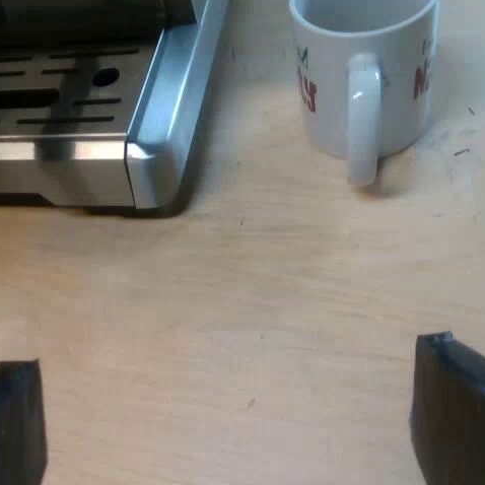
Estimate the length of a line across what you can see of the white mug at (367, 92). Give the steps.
Actual size ≈ 7.8 cm
Edges: (299, 92), (431, 92)
Apparent size = 431 - 299 = 132 px
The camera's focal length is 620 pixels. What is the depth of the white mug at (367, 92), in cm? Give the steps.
Depth = focal length × actual size / apparent size = 620 × 7.8 / 132 = 36.6 cm
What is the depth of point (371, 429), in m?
0.296
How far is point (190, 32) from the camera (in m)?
0.425
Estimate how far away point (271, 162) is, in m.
0.411
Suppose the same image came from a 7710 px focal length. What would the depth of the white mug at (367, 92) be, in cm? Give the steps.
Depth = focal length × actual size / apparent size = 7710 × 7.8 / 132 = 455.6 cm
